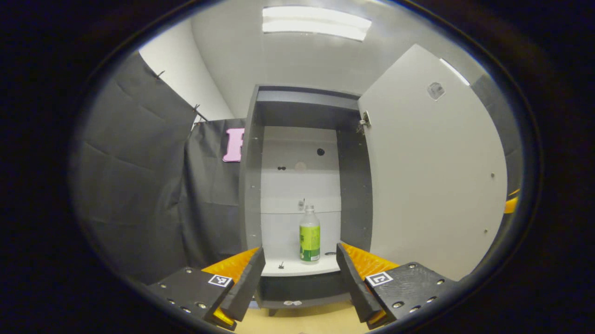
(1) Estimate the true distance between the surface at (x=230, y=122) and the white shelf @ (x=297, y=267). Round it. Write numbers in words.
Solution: one hundred twenty-nine centimetres
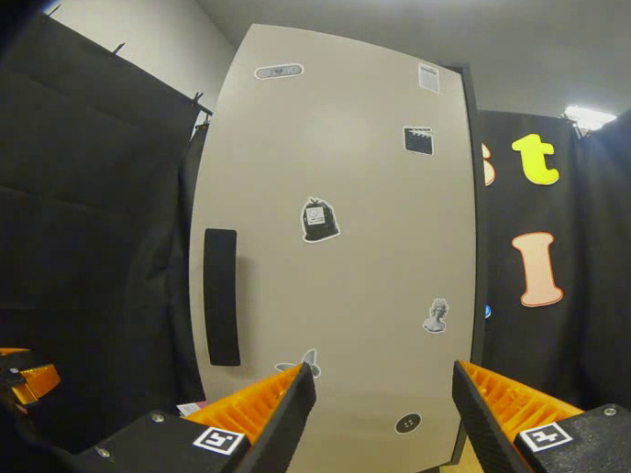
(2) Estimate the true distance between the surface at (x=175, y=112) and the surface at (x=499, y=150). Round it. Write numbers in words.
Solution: one hundred forty-one centimetres
